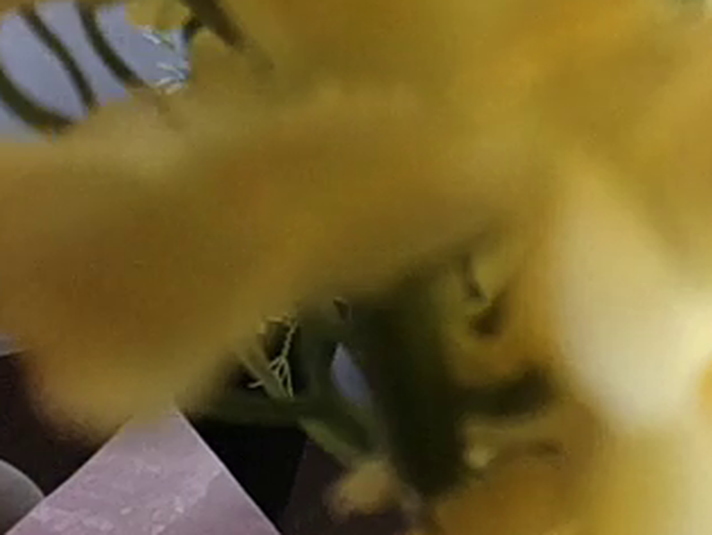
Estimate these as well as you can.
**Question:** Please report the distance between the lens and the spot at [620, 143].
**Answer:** Depth: 48 mm.

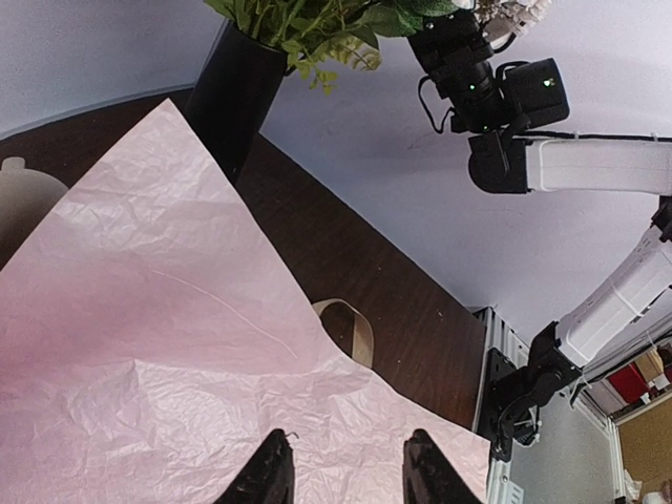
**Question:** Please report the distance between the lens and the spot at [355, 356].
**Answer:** Depth: 394 mm.

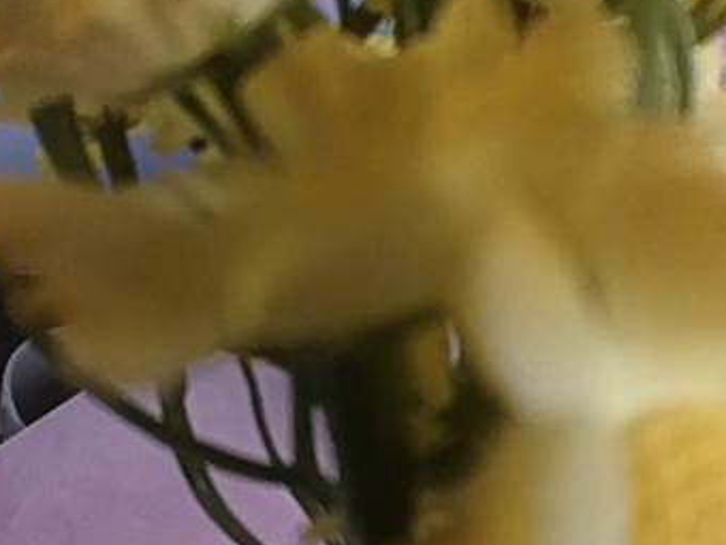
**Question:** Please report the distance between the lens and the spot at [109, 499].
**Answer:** Depth: 260 mm.

